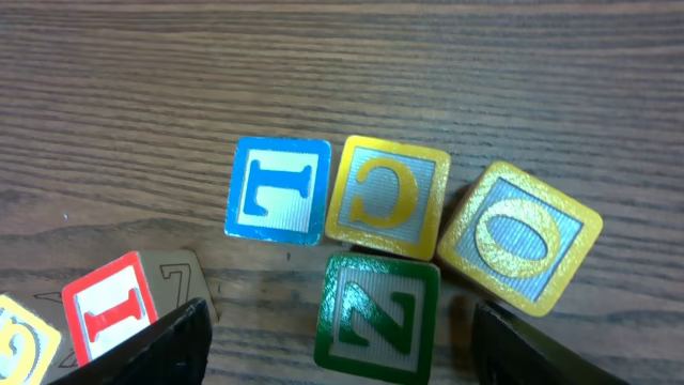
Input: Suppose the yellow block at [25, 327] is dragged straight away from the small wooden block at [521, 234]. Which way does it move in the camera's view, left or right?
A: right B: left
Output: B
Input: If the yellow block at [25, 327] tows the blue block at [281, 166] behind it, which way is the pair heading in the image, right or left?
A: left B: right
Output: A
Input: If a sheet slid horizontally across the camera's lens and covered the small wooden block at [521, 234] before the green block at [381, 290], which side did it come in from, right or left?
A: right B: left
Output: A
